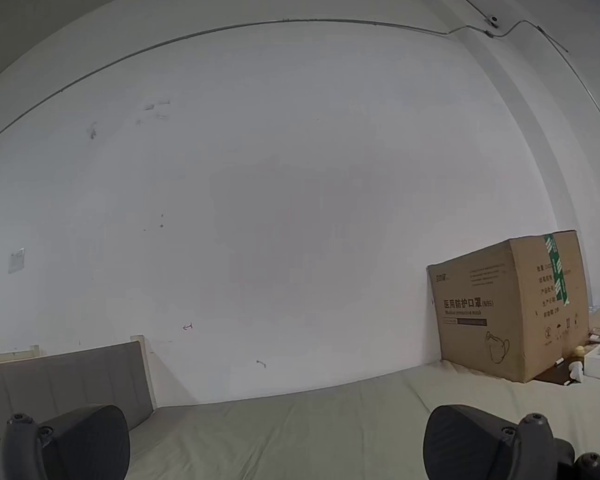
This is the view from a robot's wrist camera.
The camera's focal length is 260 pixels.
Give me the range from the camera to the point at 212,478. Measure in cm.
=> 42.7
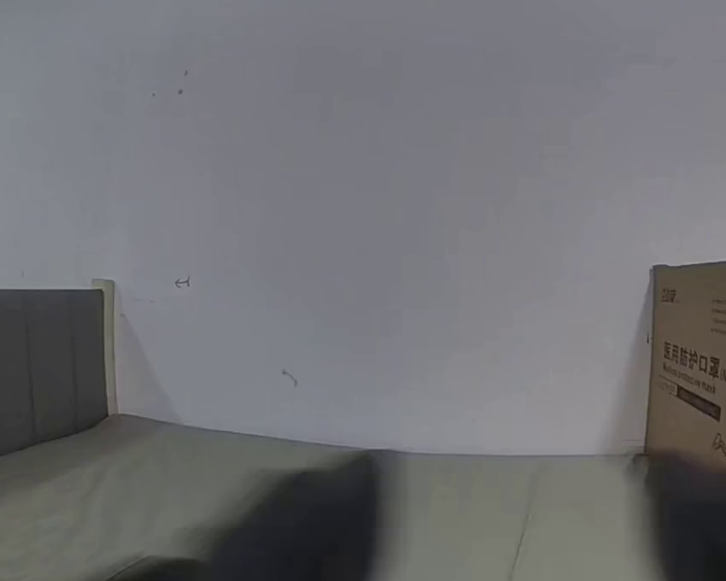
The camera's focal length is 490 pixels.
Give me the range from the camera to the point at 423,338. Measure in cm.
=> 119.8
